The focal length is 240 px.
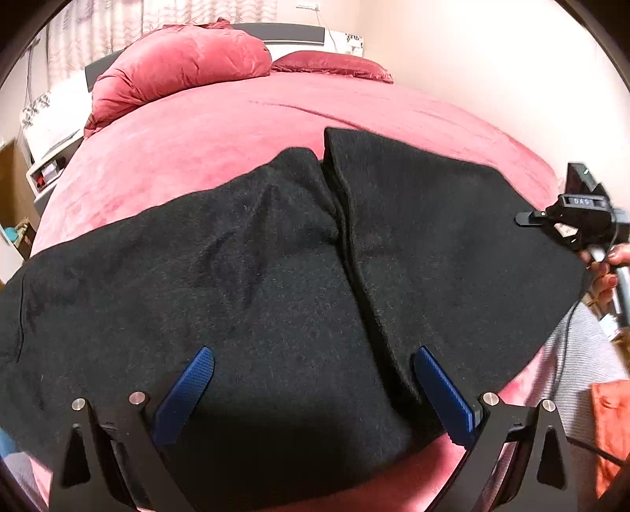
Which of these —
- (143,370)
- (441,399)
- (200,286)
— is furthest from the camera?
(200,286)

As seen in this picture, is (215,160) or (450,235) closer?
(450,235)

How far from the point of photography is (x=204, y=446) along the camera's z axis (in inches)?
3.57

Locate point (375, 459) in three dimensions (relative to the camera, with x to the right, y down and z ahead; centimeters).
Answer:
(3.2, 9.4, 9.3)

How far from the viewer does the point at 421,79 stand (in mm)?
1483

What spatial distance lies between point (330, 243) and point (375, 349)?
0.077 meters

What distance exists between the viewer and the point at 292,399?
0.111 meters

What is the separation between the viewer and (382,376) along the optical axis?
4.69 inches

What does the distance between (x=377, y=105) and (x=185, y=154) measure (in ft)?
1.598

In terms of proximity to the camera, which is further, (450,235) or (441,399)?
(450,235)

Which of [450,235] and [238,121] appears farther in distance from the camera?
[238,121]

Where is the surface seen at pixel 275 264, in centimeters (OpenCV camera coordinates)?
(-2.4, -0.6, 15.5)

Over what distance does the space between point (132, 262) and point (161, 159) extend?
0.216 m

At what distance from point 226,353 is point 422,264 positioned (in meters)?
0.142

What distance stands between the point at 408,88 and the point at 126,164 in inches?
54.04

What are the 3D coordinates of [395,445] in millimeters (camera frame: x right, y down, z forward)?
(42, 89, 96)

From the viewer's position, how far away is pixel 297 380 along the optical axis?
0.383 ft

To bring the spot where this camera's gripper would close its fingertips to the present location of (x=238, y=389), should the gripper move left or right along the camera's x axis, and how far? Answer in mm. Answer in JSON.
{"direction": "left", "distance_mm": 38}

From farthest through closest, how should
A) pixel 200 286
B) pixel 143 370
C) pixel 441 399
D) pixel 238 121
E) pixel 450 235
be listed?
pixel 238 121 > pixel 450 235 > pixel 200 286 > pixel 143 370 > pixel 441 399

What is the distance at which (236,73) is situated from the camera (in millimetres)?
770

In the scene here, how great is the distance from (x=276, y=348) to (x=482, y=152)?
563mm

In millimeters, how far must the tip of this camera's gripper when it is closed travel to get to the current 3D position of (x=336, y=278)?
40

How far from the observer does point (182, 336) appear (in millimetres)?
125

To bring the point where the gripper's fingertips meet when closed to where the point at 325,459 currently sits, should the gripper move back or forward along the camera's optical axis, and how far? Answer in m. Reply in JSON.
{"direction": "back", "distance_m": 0.036}

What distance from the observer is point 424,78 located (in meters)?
1.455

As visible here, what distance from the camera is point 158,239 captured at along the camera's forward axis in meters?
0.158

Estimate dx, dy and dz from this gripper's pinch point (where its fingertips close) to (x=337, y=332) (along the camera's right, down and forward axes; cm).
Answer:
(1.4, -0.1, 0.1)
